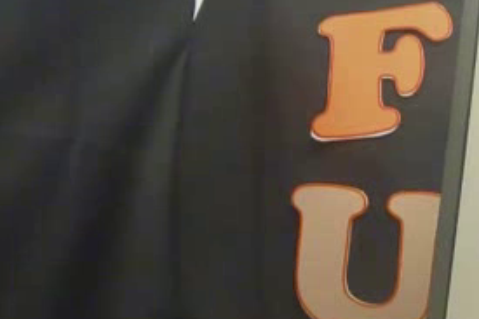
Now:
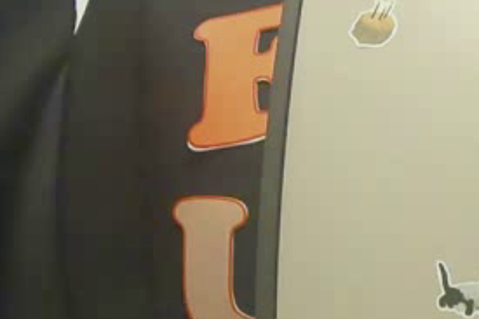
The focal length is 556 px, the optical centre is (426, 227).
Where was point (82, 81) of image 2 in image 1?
[201, 65]
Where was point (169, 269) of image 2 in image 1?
[281, 252]
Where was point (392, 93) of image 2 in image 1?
out of view
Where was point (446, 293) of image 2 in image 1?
out of view
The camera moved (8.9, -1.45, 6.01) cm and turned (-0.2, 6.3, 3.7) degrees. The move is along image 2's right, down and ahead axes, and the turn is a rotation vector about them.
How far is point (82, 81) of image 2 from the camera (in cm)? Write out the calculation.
Same point in image 1: (201, 65)
Lens distortion: too large to triangulate
Depth ~ 96.1 cm
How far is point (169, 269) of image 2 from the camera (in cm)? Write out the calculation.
Same point in image 1: (281, 252)
Lens distortion: too large to triangulate
Depth ~ 95.6 cm
